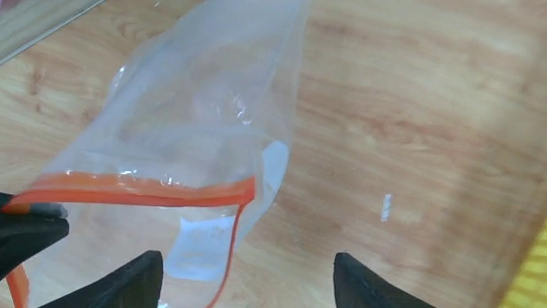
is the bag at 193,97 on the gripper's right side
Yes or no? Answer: no
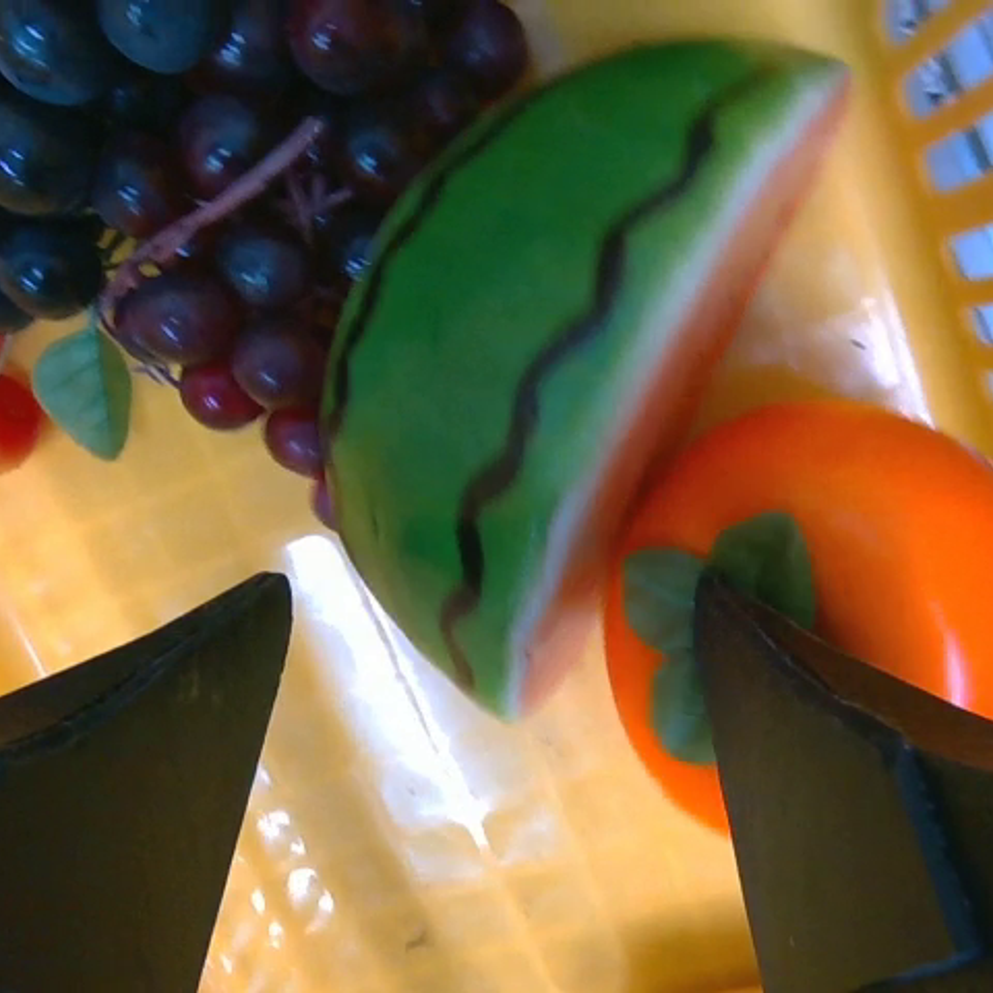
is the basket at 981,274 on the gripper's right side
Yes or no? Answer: yes
